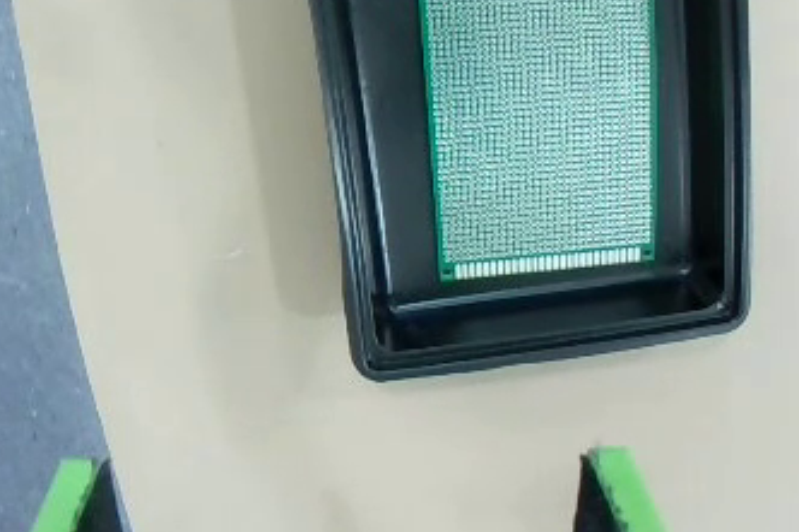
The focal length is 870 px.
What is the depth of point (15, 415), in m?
1.348
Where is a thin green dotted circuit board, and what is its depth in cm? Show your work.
Position in the image: (535, 15)
Edges: (428, 110), (656, 93)
Apparent size = sqrt((656 - 428)^2 + (110 - 93)^2) = 229 px
Real size: about 8.0 cm
Distance from the camera = focal length * real size / apparent size = 870 * 8.0 / 229 = 30.4 cm
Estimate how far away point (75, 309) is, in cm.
31.8
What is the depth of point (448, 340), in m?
0.293
